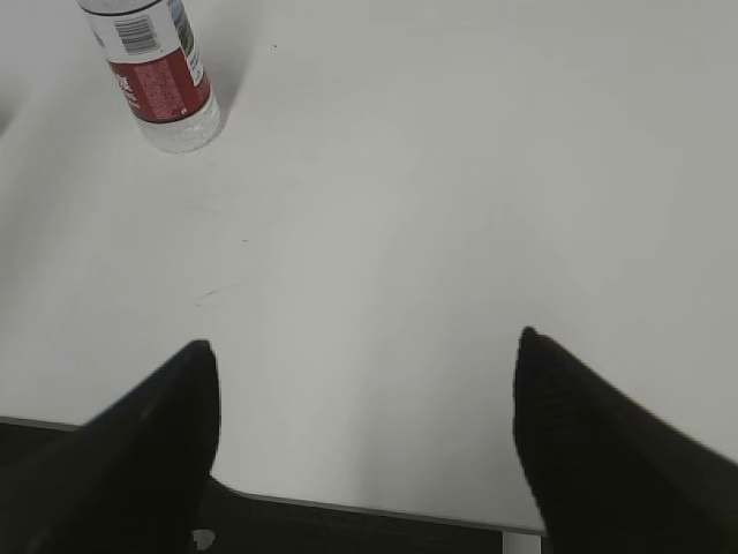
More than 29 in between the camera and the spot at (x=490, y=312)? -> No
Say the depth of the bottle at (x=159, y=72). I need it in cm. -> 38.8 cm
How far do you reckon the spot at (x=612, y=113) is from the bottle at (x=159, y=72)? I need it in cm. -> 35.1 cm
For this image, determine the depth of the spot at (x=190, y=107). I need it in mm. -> 422 mm
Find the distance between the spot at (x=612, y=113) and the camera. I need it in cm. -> 46.7 cm
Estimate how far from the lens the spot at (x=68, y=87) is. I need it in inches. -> 19.7 in
